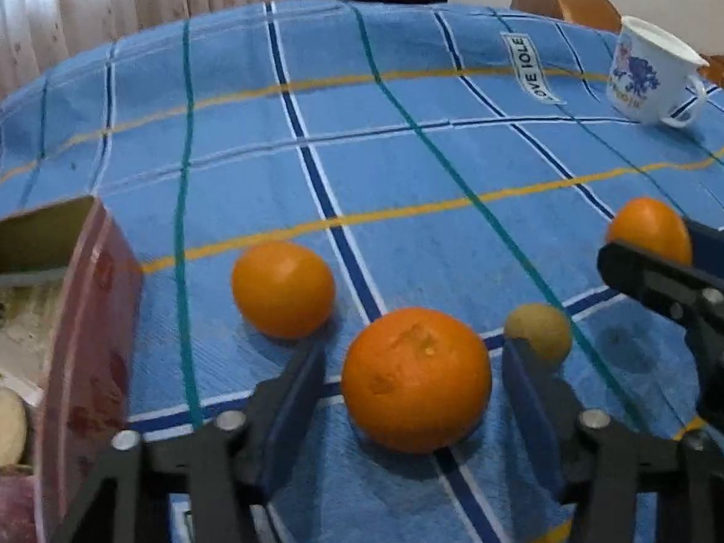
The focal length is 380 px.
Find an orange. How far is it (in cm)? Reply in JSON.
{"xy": [417, 369], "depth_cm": 10.1}
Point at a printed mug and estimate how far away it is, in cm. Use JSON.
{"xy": [654, 67], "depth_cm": 27.7}
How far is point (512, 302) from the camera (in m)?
0.158
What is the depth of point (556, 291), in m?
0.165
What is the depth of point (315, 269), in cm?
13.0
